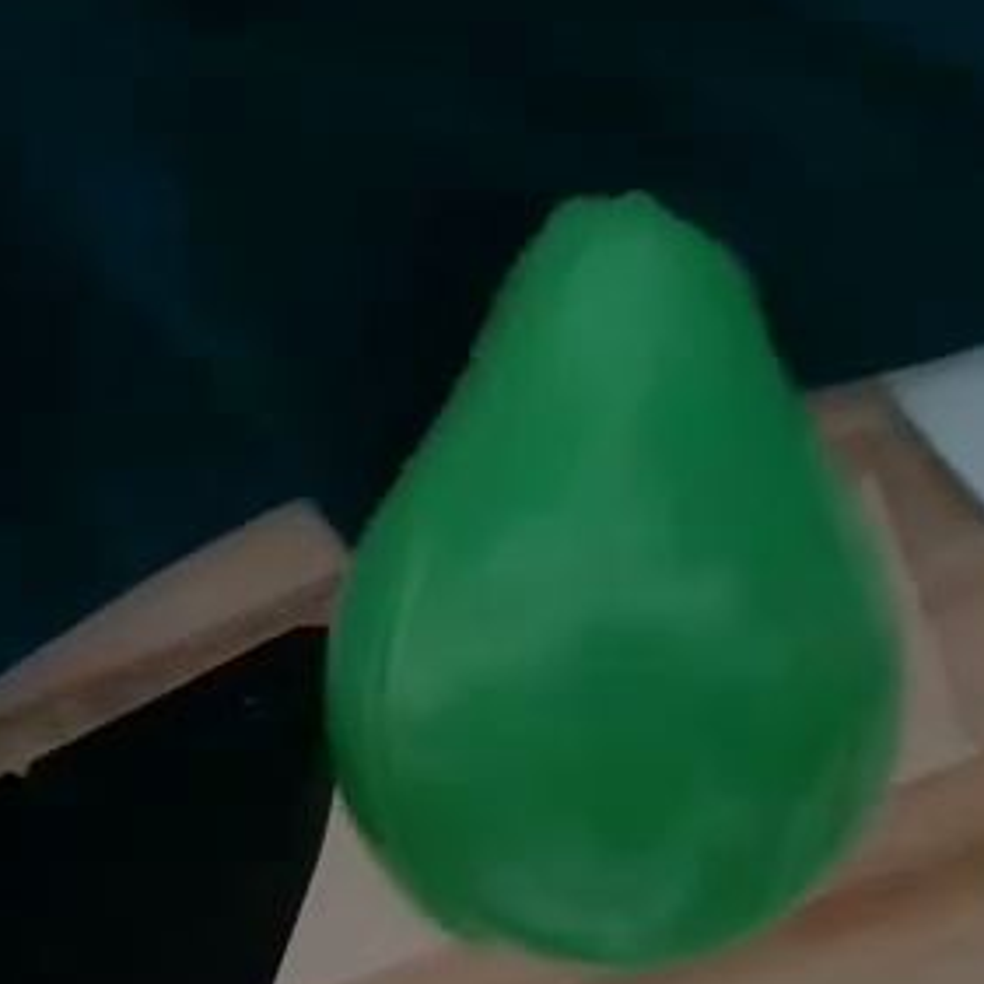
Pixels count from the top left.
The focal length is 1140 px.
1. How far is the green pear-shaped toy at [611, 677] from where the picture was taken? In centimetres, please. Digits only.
8.6
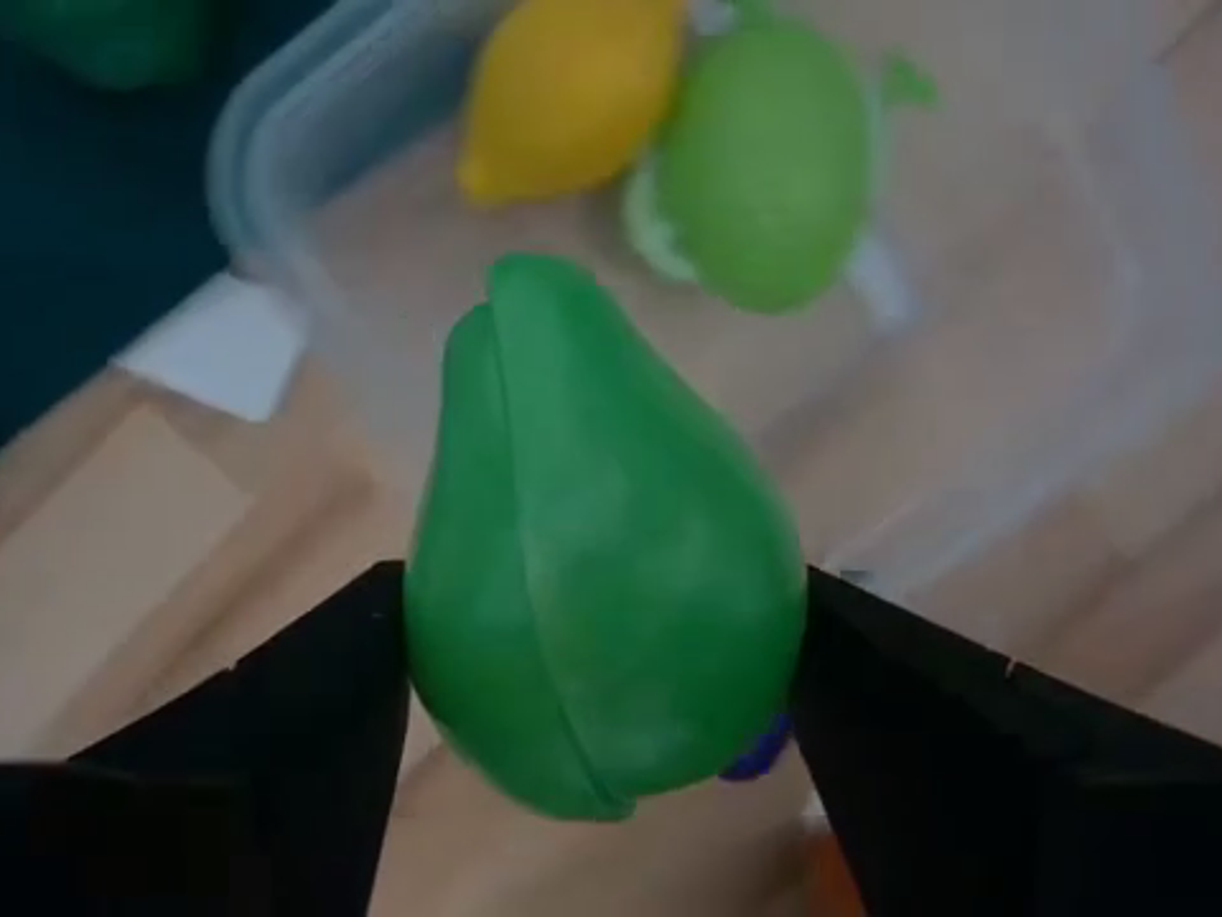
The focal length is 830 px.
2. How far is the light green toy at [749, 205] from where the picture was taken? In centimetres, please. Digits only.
18.6
